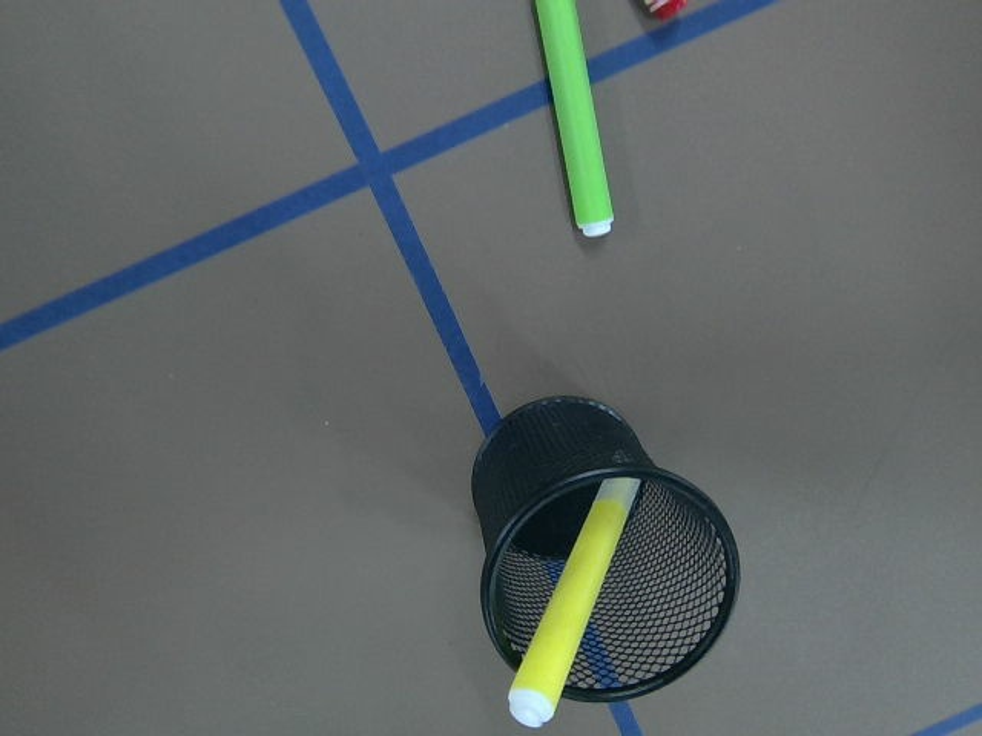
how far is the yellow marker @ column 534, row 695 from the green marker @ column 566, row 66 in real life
9.1 inches.
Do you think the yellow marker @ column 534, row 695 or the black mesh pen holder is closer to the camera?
The yellow marker.
